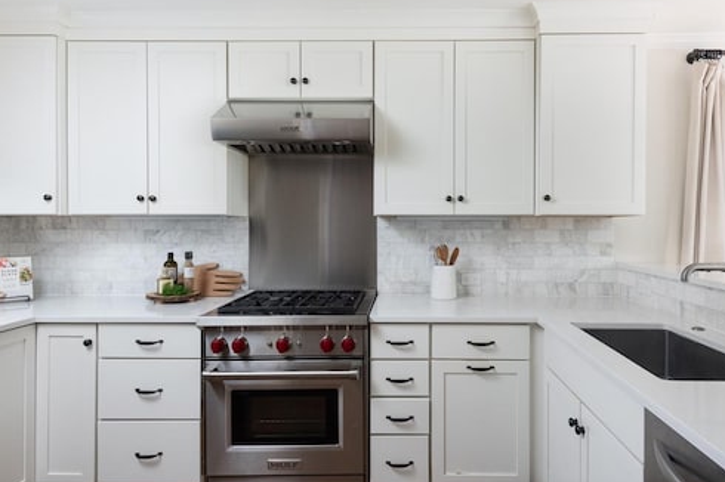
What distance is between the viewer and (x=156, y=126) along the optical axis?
8.22 ft

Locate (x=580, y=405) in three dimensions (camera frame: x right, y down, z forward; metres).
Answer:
(0.77, 0.58, 1.57)

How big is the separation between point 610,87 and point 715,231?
3.50ft

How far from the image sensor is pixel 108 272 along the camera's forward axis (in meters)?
2.84

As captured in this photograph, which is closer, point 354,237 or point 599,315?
point 599,315

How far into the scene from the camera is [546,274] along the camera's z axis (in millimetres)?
2652

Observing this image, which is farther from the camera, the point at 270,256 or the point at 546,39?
the point at 270,256

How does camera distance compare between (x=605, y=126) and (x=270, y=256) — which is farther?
(x=270, y=256)

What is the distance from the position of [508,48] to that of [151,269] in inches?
93.3

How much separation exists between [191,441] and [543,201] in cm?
205

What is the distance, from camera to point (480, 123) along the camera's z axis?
237 cm

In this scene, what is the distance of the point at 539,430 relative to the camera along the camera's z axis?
81.1 inches

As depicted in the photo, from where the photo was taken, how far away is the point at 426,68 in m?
2.39

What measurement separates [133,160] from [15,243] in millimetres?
1016

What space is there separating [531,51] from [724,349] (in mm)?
1653

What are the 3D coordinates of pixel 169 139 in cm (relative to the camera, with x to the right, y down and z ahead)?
(-101, -53, 250)

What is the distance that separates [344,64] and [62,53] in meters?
1.46

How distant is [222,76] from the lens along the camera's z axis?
97.7 inches

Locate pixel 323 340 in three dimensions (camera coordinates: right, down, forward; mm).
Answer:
(-171, 449, 2085)

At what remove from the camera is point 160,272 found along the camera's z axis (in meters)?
2.78

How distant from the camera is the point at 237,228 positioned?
281 centimetres
